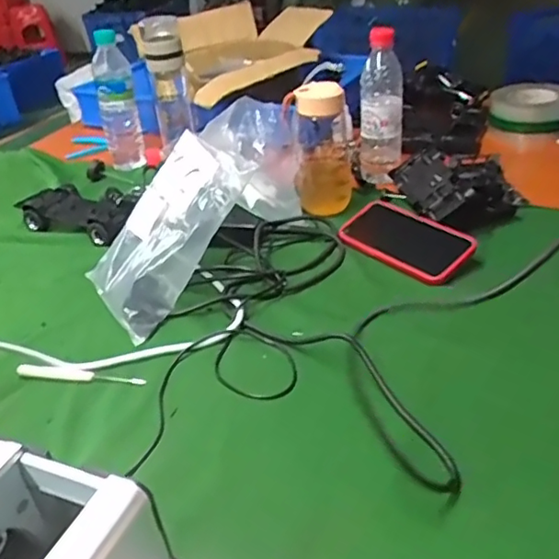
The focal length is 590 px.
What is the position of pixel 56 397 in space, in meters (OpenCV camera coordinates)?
(-0.217, 0.115, 0.573)

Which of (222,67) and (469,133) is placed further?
(222,67)

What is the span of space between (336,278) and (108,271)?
0.904ft

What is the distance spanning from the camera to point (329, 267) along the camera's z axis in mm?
724

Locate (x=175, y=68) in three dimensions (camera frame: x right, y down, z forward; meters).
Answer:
(-0.181, -0.366, 1.024)

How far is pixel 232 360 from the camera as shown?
60.0cm

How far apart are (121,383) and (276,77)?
716 millimetres

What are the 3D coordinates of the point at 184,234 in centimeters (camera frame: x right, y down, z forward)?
(-10.1, -4.7, 62.5)

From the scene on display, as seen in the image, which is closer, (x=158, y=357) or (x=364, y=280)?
(x=158, y=357)

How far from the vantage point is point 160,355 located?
602mm

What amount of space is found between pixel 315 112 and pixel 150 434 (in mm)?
471

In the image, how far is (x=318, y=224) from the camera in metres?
0.800

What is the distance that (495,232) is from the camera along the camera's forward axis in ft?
2.579

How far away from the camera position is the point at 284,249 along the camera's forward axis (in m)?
0.754

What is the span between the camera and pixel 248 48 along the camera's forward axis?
1.320 meters

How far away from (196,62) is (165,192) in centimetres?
91.0

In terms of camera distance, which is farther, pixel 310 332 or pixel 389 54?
pixel 389 54

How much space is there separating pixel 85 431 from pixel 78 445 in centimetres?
1.5

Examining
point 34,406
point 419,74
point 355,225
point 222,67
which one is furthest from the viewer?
point 222,67

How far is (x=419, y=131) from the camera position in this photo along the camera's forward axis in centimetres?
106.1

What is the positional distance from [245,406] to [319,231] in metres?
0.316

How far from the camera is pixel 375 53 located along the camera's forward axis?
2.839 feet

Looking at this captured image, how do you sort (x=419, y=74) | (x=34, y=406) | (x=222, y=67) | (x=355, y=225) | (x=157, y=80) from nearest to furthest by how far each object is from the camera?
1. (x=34, y=406)
2. (x=355, y=225)
3. (x=157, y=80)
4. (x=419, y=74)
5. (x=222, y=67)
